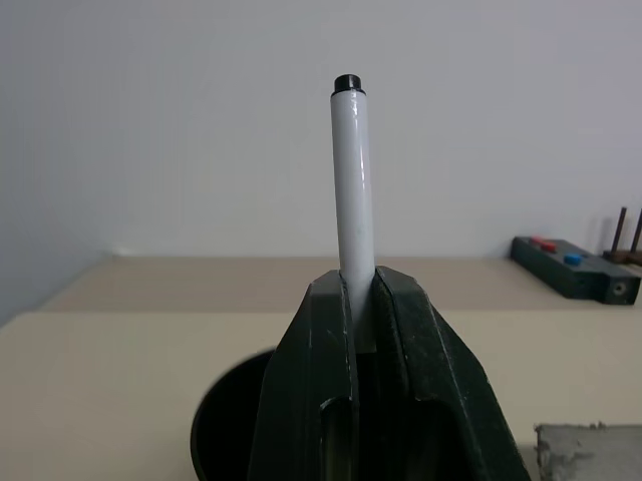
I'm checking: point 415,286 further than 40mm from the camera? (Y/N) Y
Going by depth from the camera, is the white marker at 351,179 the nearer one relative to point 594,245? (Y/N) Y
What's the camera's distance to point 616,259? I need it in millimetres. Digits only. 656
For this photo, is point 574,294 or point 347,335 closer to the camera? point 347,335
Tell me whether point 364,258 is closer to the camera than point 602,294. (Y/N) Y
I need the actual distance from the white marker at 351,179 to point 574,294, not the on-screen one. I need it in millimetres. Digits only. 532
